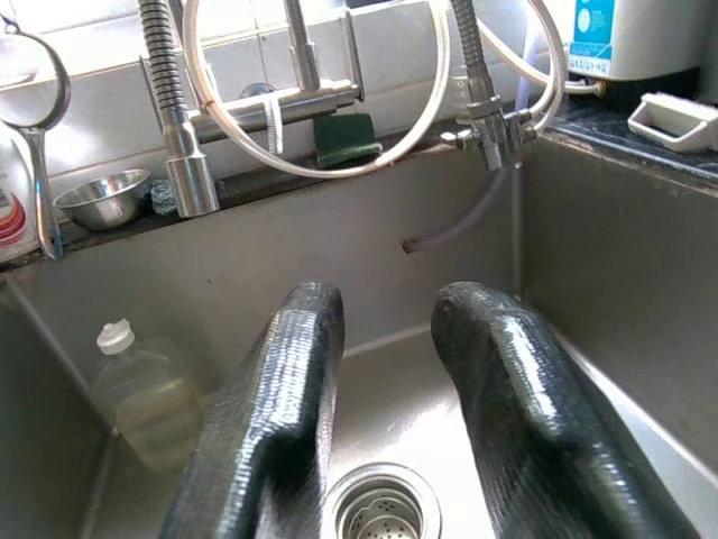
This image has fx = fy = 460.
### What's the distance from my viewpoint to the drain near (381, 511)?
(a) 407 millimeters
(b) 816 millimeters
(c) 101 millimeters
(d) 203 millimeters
(a)

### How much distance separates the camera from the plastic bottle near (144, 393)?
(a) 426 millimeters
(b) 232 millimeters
(a)

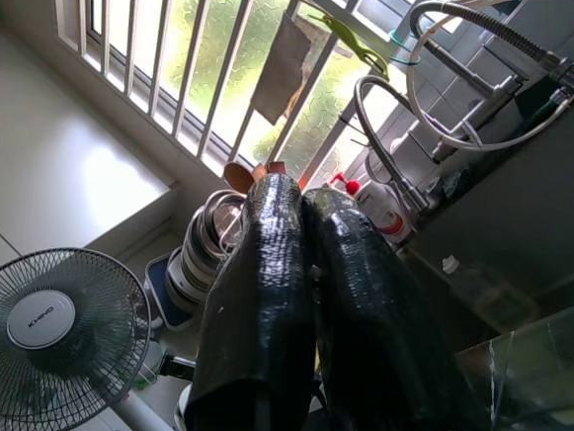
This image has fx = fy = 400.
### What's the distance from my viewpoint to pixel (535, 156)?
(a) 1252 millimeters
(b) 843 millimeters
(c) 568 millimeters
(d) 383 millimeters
(c)

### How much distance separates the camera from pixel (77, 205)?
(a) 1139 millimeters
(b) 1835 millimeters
(a)

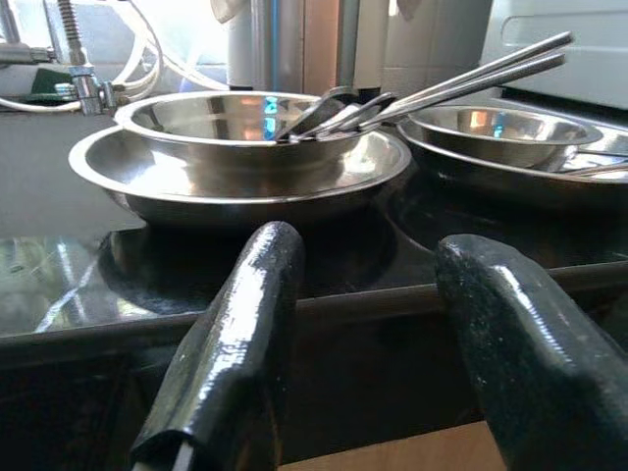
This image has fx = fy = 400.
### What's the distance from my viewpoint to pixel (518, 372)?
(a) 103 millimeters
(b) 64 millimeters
(b)

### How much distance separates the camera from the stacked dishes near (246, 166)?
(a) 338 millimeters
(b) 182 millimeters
(b)

